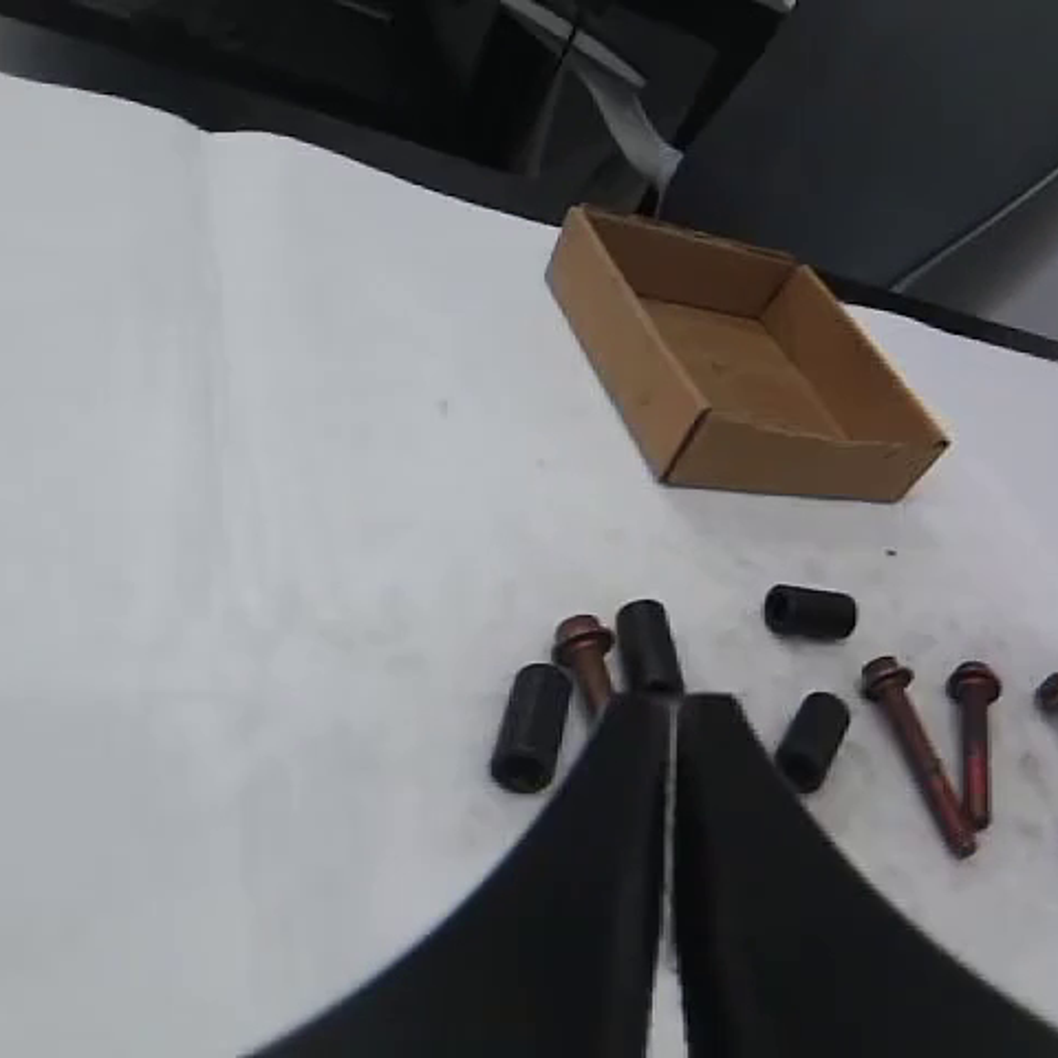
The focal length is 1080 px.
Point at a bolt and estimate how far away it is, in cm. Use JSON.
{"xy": [585, 655], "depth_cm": 33.2}
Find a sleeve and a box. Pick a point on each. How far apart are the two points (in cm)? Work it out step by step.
Sleeve: at (651, 649), depth: about 34.3 cm
Box: at (803, 463), depth: about 46.9 cm
Offset across the image: about 8.9 cm
Depth offset = 46.9 - 34.3 = 12.6 cm
Straight-line distance = sqrt(offset across the image^2 + depth offset^2) = sqrt(8.9^2 + 12.6^2) = 15.4 cm
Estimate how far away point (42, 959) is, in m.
0.210
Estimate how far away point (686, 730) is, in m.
0.105
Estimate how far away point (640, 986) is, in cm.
6.7
